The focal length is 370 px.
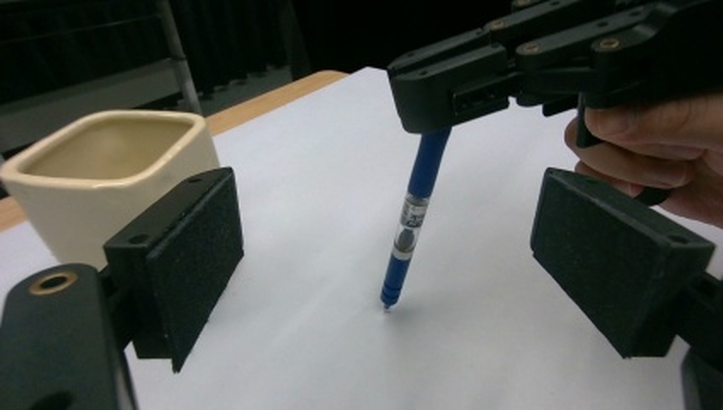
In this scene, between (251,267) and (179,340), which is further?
(251,267)

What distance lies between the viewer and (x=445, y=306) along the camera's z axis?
238 millimetres

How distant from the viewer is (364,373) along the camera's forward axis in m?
0.205

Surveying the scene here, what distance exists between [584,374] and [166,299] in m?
0.215

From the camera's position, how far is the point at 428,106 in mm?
132

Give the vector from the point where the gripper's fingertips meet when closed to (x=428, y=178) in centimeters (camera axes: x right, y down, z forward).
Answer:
(2.5, -0.8, 5.9)

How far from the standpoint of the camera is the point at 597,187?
91 mm

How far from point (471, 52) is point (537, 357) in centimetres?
17.0

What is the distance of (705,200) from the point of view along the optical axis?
169 mm

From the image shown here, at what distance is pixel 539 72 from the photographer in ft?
0.394

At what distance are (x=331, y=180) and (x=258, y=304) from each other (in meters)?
0.153

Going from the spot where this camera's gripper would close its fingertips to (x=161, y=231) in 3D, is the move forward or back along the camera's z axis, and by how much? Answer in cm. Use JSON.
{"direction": "back", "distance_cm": 3.8}

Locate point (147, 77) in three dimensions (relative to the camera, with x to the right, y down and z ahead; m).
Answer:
(-0.919, -0.548, 1.577)

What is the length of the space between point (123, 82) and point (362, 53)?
101.4cm

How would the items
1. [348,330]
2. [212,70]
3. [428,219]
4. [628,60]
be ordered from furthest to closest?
[212,70] → [428,219] → [348,330] → [628,60]

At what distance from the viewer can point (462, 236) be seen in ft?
0.953

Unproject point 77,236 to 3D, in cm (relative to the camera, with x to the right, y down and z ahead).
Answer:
(-14.5, 1.6, 18.7)

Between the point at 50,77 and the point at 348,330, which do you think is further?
the point at 50,77

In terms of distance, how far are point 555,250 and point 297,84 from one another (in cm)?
60.3

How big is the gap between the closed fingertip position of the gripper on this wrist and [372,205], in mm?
218

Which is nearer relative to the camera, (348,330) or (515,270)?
(348,330)

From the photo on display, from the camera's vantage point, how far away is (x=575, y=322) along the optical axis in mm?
224

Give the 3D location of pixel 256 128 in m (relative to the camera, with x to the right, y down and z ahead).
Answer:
(-0.130, -0.095, 0.457)

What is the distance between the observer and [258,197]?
34.2cm

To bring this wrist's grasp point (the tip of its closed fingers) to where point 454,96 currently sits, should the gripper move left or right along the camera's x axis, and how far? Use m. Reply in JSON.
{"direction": "right", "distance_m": 0.027}

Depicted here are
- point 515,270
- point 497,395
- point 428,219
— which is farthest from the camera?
point 428,219

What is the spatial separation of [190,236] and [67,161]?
19.3 cm
